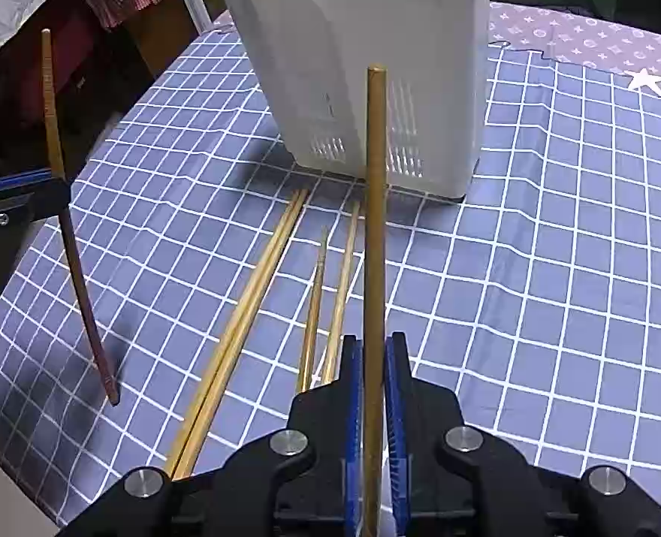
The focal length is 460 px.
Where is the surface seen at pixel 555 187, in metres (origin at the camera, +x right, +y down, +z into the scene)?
(0.154, -0.055, 0.287)

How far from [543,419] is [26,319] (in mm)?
392

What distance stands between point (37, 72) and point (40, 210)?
4.203 feet

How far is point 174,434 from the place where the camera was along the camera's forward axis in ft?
0.85

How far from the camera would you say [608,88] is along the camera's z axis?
1.063 ft

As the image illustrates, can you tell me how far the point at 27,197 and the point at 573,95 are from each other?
387 mm

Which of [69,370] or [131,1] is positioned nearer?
[69,370]

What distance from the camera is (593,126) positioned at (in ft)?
1.00

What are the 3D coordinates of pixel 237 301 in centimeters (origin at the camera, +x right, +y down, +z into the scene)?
(-6.1, 2.2, 29.8)

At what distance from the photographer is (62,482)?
255 millimetres

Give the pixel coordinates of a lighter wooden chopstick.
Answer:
(375, 232)

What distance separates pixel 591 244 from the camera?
26.1 cm

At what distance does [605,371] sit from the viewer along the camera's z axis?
0.724ft

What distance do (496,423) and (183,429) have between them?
18.0 centimetres

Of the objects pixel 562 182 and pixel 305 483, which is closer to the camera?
pixel 305 483

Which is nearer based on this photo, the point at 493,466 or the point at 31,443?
the point at 493,466

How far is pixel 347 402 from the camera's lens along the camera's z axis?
0.10 metres

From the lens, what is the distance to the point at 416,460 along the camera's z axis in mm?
80
